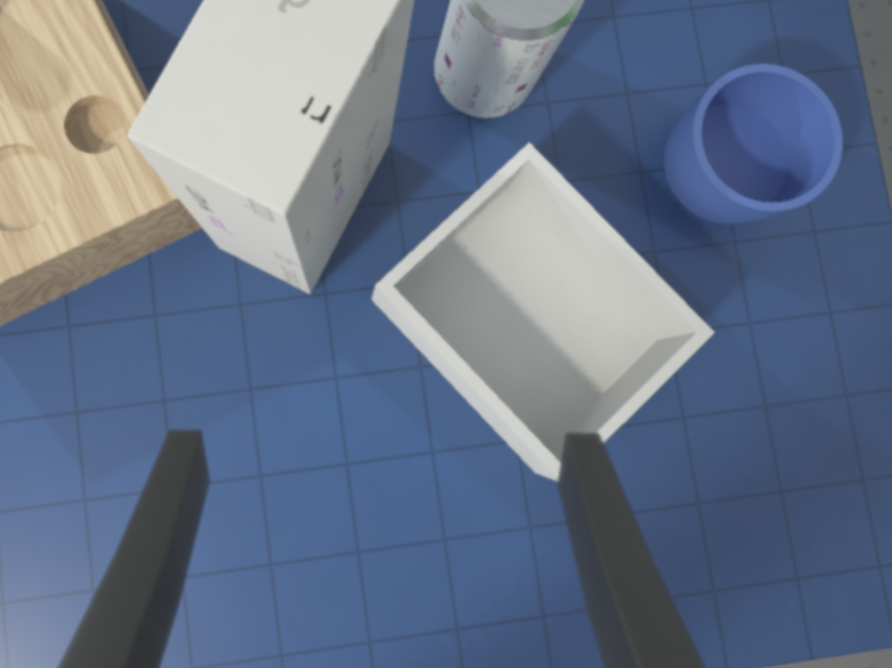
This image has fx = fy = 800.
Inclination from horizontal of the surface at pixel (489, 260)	0 deg
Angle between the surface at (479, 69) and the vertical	0 deg
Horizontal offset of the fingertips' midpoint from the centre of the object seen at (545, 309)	121 millimetres
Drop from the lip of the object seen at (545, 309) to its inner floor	57 millimetres
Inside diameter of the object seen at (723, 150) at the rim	80 millimetres
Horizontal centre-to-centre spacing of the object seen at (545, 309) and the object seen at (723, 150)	172 millimetres
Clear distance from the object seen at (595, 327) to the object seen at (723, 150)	66 millimetres
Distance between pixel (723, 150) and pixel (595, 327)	144 millimetres
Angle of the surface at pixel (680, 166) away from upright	4 deg
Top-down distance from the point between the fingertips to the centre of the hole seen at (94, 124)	215 millimetres
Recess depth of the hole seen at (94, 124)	14 millimetres
